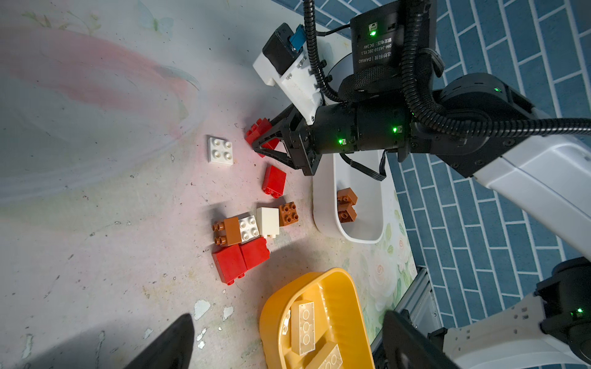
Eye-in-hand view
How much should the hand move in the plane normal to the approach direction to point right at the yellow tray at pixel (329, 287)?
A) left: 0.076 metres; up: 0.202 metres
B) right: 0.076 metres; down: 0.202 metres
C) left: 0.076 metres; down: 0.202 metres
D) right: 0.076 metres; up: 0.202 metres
B
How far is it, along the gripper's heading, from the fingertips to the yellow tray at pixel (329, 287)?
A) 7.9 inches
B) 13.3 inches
A
